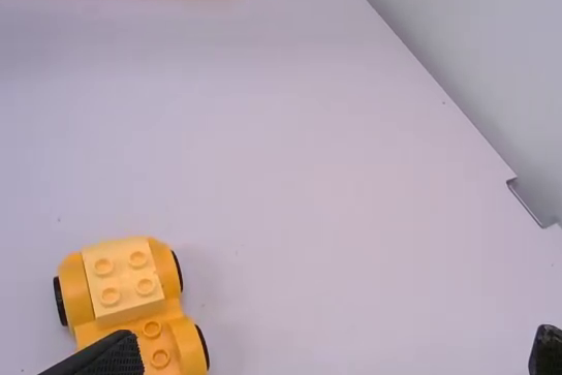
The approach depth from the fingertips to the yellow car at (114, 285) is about 9.0 cm.
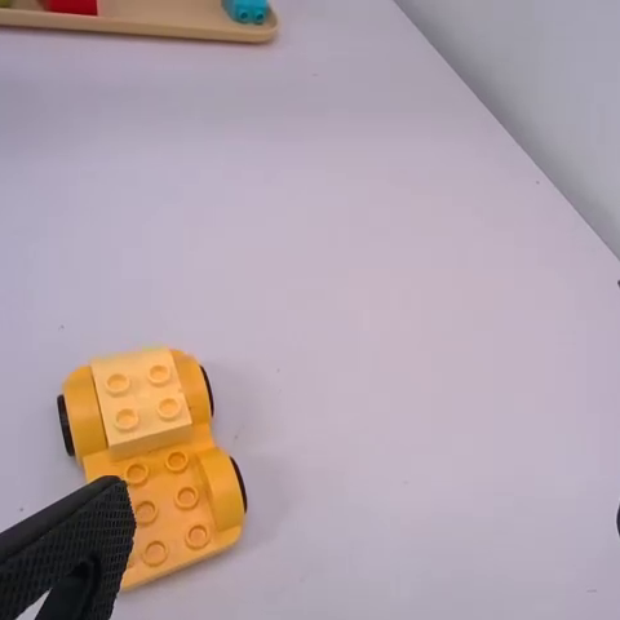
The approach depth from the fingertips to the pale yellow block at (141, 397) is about 9.9 cm.
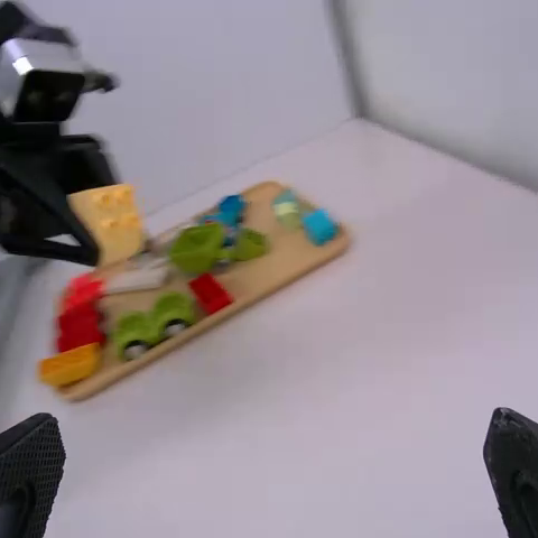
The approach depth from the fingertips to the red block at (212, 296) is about 35.8 cm.
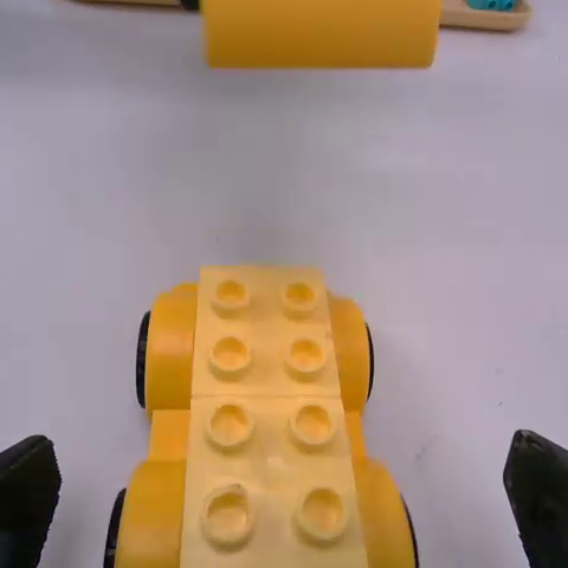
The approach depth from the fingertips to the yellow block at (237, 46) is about 2.3 cm.
